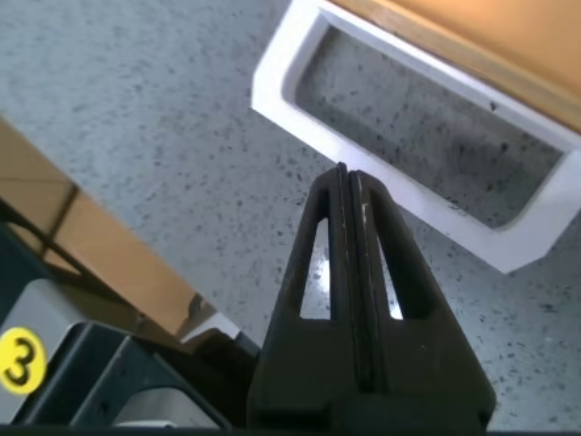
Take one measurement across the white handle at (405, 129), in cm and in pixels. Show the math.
Real span ≈ 14.6 cm
Edge pixels: (265, 53), (571, 219)
Span in the image = √((571 - 265)² + (219 - 53)²) = 348 px
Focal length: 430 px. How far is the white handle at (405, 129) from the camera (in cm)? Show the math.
Depth = focal length · real span / span in the image = 430 · 14.6 / 348 = 18.0 cm
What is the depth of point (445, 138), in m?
0.20
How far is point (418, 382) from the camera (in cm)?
6.4
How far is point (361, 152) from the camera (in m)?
0.19
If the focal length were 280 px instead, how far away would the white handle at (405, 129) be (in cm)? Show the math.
Depth = focal length · real span / span in the image = 280 · 14.6 / 348 = 11.7 cm
